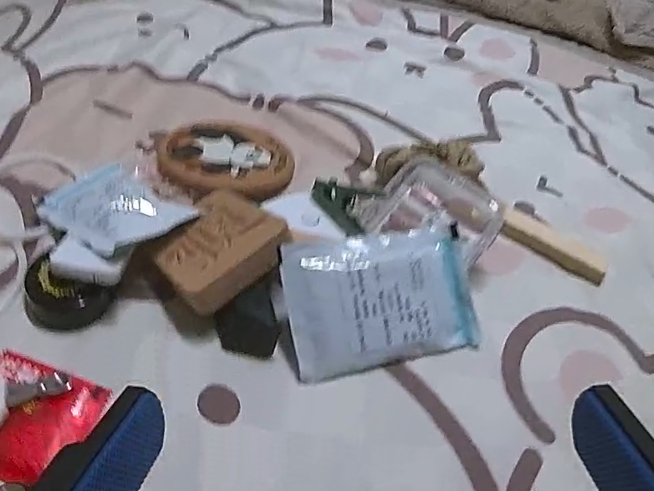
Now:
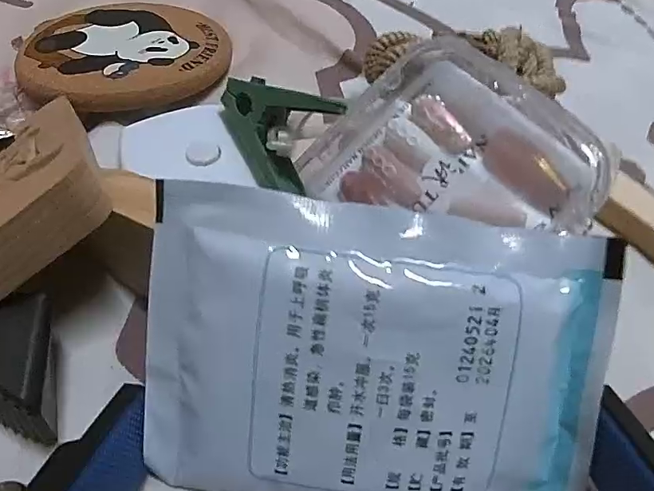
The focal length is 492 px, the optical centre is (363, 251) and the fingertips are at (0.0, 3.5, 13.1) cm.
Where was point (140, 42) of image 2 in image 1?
[240, 153]
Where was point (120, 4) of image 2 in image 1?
[206, 121]
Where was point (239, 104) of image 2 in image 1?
[325, 194]
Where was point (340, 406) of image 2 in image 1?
[377, 312]
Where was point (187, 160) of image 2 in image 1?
[303, 222]
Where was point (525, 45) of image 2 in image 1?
[462, 148]
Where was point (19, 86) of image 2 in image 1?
[170, 179]
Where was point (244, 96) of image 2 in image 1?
[328, 189]
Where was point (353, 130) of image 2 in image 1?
[383, 203]
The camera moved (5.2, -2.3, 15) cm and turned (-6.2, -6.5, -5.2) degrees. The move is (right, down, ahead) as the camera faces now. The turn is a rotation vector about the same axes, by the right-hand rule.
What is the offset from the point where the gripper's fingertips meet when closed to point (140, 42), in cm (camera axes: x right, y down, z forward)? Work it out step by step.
Same point in image 1: (240, 153)
Lens distortion: too large to triangulate
Estimated depth ≈ 17.6 cm
Right of the camera ≈ -9.3 cm
Down from the camera ≈ -8.7 cm
From the fingertips = (right, down, depth) − fingertips = (-9.3, -8.7, 17.6) − (0.0, 3.5, 13.1) = (-9.3, -12.2, 4.5) cm
Would closing now pinch that exact spot? no
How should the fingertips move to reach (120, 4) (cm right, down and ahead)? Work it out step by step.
Same point in image 1: (206, 121)
Lens distortion: too large to triangulate
Estimated depth ≈ 19.8 cm
Right of the camera ≈ -12.0 cm
Down from the camera ≈ -12.1 cm
From the fingertips = (right, down, depth) − fingertips = (-12.0, -12.1, 19.8) − (0.0, 3.5, 13.1) = (-12.0, -15.6, 6.7) cm
Would closing now pinch that exact spot? no
